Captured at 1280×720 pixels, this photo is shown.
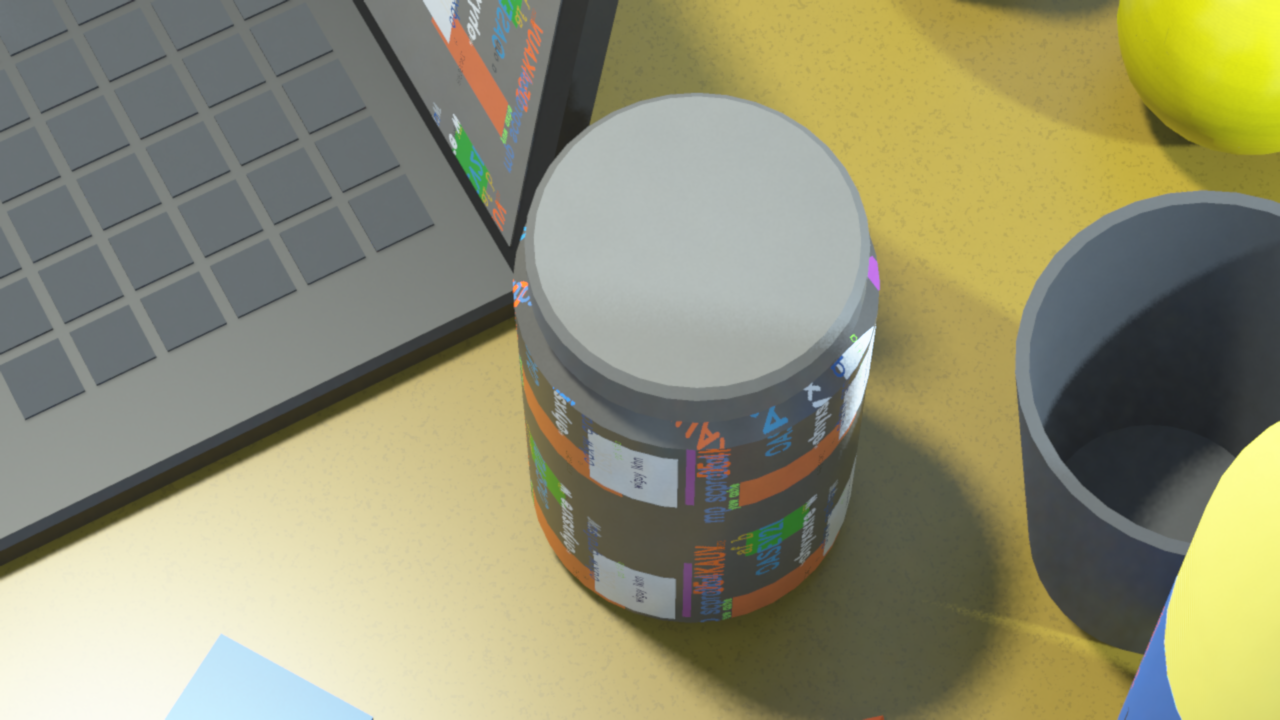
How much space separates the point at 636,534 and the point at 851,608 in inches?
3.00

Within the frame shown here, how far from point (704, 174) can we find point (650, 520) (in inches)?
3.23

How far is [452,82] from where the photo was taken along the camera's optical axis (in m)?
0.77

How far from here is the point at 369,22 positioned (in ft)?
2.65

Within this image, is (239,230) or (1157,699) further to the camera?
(239,230)

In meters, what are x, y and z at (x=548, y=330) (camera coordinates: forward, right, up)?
(0.651, -0.019, 0.006)

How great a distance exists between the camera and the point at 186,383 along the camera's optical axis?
76.9 cm

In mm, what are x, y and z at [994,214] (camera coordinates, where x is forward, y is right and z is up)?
(801, 90, 37)

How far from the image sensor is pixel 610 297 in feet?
2.13

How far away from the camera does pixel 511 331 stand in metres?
0.79

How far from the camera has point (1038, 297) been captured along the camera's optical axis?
68.5 cm

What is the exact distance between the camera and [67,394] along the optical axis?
76.7cm

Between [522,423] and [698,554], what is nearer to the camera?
[698,554]

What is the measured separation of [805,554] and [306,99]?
0.18 meters

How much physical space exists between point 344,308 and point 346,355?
0.01m

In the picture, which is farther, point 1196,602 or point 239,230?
point 239,230

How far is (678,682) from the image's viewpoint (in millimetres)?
749
